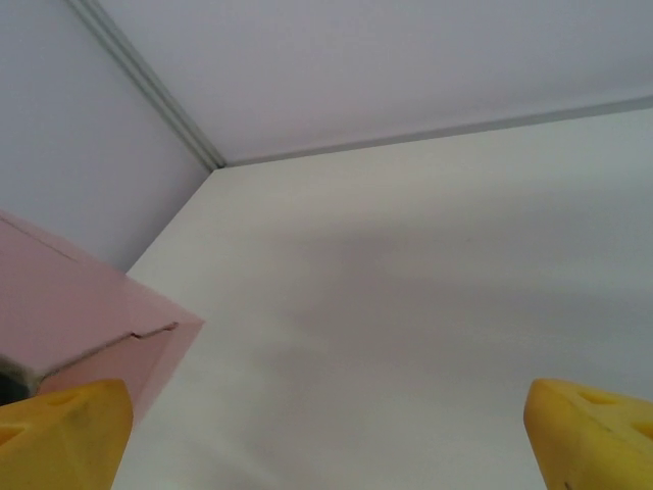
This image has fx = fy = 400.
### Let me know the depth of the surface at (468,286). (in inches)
13.5 in

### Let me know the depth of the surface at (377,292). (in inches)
15.4 in

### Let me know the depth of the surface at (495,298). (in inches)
12.7 in

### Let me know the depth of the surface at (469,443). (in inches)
10.3 in

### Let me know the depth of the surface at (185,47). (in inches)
26.0 in

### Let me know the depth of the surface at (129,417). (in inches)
3.7 in

